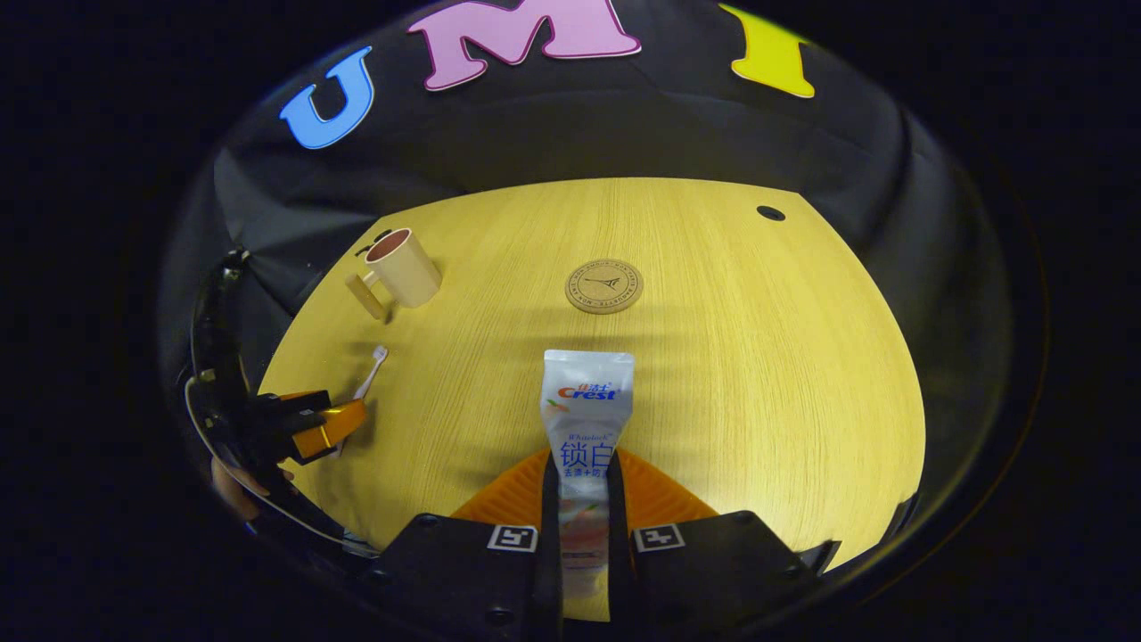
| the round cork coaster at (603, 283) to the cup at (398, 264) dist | 266 mm |
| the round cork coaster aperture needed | 91 mm |
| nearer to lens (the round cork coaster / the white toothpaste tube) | the white toothpaste tube |
